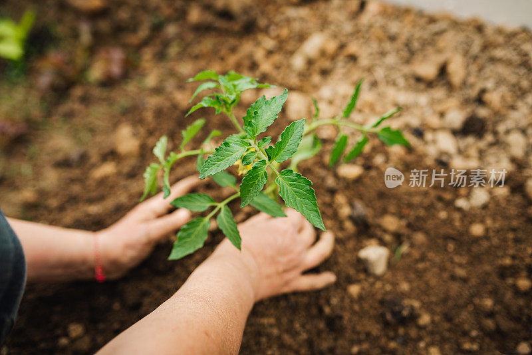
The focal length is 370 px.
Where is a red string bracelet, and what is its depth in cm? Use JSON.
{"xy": [98, 262], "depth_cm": 48.3}
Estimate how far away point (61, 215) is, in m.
0.569
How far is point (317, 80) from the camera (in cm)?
64.9
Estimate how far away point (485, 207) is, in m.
0.525
